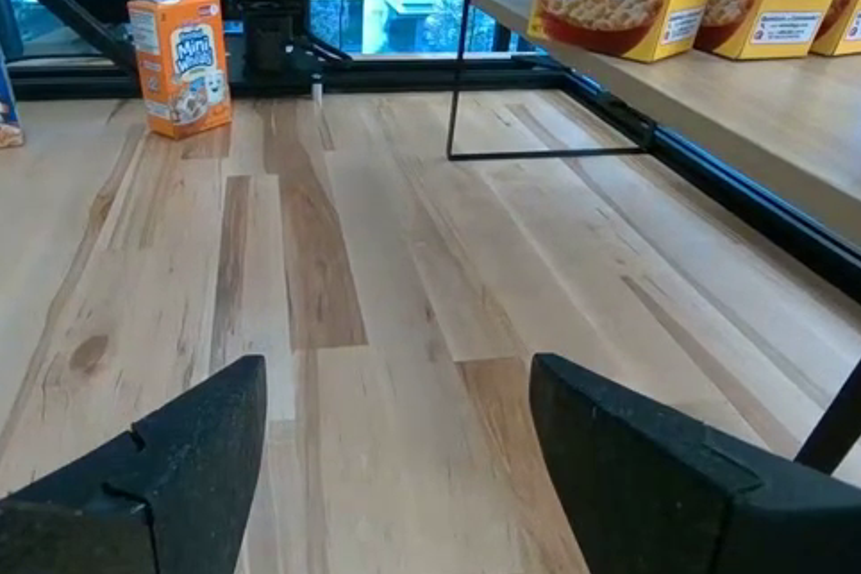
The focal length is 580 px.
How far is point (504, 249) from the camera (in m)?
0.416
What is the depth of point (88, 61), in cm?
72.3
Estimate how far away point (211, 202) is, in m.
0.466
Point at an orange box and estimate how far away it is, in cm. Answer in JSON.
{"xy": [174, 16], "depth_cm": 51.5}
